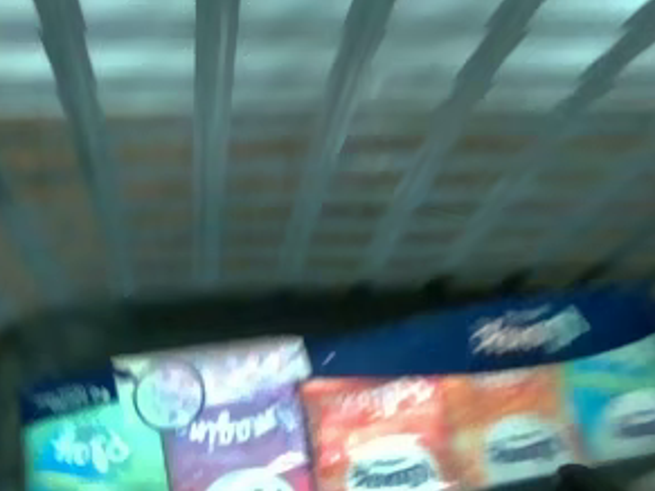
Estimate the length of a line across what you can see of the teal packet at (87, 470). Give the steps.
Real span ≈ 5.1 cm
Edges: (28, 480), (163, 459)
Apparent span = √((163 - 28)² + (480 - 459)²) = 137 px
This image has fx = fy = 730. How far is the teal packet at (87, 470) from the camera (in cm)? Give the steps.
Distance = focal length · real span / apparent span = 730 · 5.1 / 137 = 27.2 cm
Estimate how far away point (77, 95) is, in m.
0.199
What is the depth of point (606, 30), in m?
0.183
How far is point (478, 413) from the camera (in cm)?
28.5
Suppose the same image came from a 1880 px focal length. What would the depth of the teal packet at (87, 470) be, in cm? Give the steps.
Distance = focal length · real span / apparent span = 1880 · 5.1 / 137 = 70.0 cm
